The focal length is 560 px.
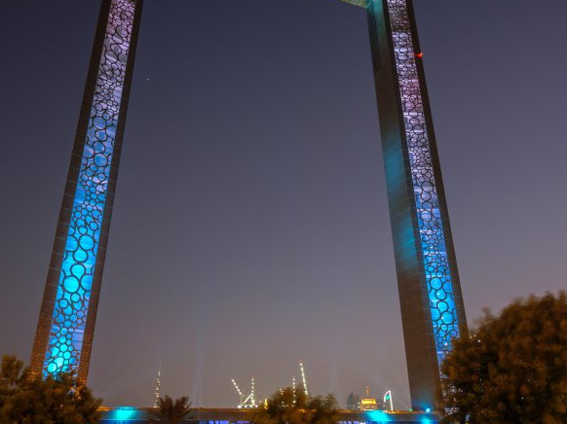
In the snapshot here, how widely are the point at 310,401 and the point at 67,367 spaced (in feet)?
83.1

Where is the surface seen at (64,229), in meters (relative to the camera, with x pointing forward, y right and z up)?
(47.58, -18.14, -1.28)

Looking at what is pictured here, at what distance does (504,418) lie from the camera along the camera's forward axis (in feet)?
78.4

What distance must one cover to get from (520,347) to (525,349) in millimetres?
206

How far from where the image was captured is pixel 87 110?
52024mm

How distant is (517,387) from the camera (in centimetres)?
2331

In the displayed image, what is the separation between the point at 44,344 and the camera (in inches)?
1753

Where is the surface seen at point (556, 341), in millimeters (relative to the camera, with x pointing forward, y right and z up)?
(23416, 11363, -5338)

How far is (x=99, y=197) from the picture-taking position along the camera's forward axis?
4978 centimetres

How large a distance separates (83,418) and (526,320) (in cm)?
1960

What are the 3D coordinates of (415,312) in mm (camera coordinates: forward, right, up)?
(58704, 13738, -10292)

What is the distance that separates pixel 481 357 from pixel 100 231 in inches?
1353

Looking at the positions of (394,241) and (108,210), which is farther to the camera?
(394,241)

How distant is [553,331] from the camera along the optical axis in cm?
2331

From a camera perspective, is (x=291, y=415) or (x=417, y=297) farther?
(x=417, y=297)

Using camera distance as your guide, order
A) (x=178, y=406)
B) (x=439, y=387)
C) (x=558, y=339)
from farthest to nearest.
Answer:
(x=439, y=387) → (x=178, y=406) → (x=558, y=339)

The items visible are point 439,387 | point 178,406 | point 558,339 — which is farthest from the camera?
point 439,387

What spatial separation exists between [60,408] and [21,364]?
120 inches

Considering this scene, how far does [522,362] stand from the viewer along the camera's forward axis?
23027 mm

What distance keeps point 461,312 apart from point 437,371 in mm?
6409

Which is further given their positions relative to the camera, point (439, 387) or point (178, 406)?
point (439, 387)

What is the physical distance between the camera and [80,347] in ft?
149

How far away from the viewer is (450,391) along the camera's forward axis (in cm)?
2664
